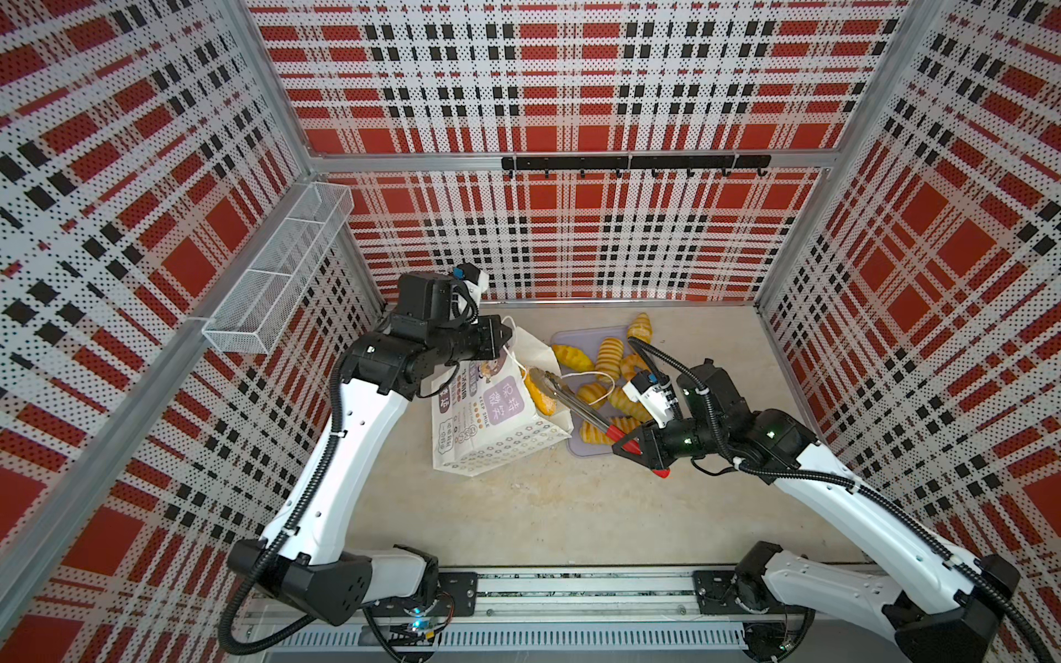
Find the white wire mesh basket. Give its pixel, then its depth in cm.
(252, 316), 69.3 cm
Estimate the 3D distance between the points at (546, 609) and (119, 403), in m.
0.72
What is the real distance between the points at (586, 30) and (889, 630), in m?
1.00
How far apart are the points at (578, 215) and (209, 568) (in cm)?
102.2
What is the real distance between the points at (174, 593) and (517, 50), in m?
1.06
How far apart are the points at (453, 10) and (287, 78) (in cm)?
36.3
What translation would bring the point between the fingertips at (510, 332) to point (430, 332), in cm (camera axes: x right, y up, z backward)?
-8.8, -0.4, 16.1
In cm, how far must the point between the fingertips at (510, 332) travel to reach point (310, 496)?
38.1
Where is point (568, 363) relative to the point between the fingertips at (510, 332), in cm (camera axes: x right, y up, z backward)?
11.4, -7.4, -36.9
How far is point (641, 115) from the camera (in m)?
0.85
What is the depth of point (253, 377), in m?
0.76
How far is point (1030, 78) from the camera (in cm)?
56.5
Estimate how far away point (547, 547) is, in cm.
81.4
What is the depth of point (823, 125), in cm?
86.7
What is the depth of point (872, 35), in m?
0.75
